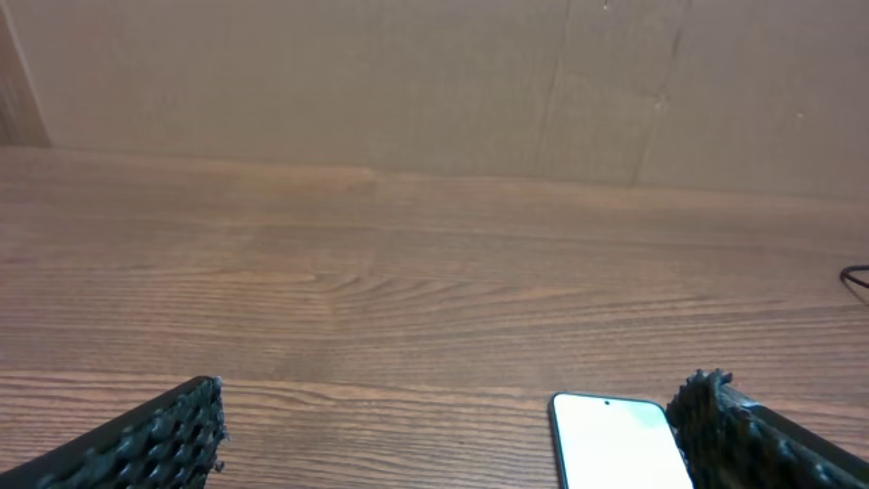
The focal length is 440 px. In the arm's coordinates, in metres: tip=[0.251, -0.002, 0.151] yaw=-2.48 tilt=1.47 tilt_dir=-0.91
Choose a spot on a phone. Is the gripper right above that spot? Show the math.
Phone: at (617, 450)
Where the gripper would land: below the image
Gap right in the image ≈ 0.124 m
Gap up in the image ≈ 0.095 m
Image right, in the arm's axes = (cos(yaw), sin(yaw)) = (cos(-2.48), sin(-2.48)) = (-0.789, -0.614)
Image up, in the arm's axes = (-sin(yaw), cos(yaw)) = (0.614, -0.789)
Move = gap right × image right + gap up × image up = 0.124 × (-0.789, -0.614) + 0.095 × (0.614, -0.789) = (-0.040, -0.151) m
New position = tip + move = (0.251, -0.002) + (-0.040, -0.151) = (0.211, -0.153) m
Length of the move = √((-0.040)² + (-0.151)²) = 0.156 m
Lined up (within 0.02 m)? 0.156 ≥ 0.02, so no
